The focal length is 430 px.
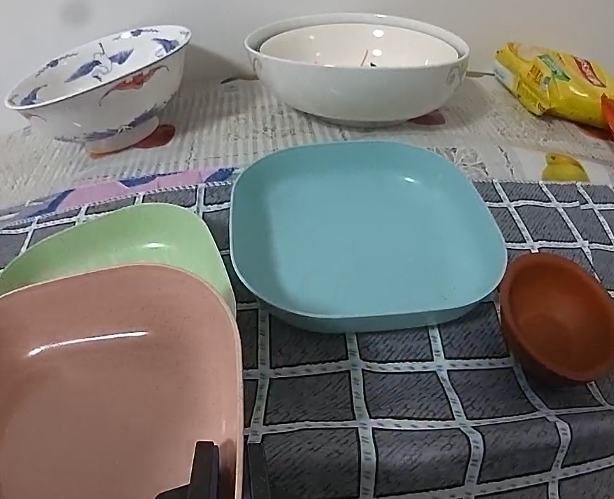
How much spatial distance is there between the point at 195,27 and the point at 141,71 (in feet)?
0.558

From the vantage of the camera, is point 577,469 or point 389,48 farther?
point 389,48

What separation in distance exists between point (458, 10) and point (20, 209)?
1.652 ft

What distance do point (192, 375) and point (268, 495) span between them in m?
0.066

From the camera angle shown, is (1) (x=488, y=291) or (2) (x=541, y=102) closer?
(1) (x=488, y=291)

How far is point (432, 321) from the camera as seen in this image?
7.65 inches

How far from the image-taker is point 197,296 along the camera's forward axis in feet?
0.467

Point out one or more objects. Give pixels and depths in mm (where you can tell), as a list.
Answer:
- green plate (122, 247): 243 mm
- crane-patterned bowl (101, 79)
- blue plate (360, 233): 252 mm
- brown cup (560, 317): 199 mm
- pink square plate (80, 401): 141 mm

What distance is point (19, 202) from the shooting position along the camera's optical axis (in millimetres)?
321

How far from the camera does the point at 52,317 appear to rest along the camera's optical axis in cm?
15.8

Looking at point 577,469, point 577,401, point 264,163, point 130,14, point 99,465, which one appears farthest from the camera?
point 130,14

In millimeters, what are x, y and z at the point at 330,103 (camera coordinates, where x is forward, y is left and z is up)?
(321, -21, 113)

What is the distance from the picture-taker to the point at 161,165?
0.332 metres

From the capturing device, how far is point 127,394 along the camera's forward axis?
0.464ft

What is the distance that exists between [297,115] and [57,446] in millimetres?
331

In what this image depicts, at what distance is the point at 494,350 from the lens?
0.199 m

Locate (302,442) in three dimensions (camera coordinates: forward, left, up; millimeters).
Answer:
(148, 0, -70)

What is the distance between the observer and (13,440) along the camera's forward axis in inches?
5.10
